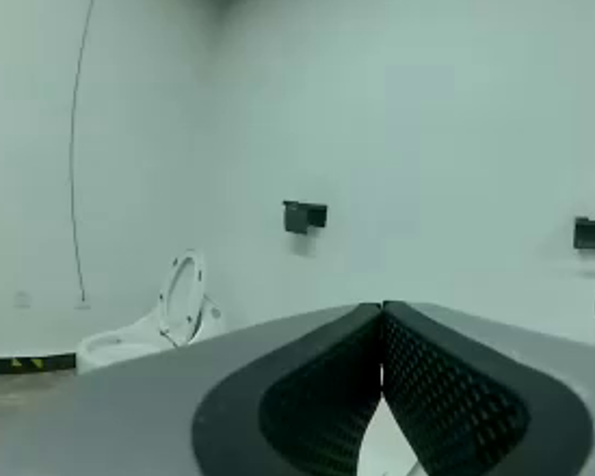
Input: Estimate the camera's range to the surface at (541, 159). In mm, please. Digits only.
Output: 844
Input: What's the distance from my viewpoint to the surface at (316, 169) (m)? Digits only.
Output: 1.489
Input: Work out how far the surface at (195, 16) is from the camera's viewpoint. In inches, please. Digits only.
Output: 77.6
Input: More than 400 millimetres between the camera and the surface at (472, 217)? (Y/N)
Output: Y.
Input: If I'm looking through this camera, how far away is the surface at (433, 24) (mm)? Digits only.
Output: 1054
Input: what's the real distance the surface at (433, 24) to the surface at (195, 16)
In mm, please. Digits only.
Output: 1733
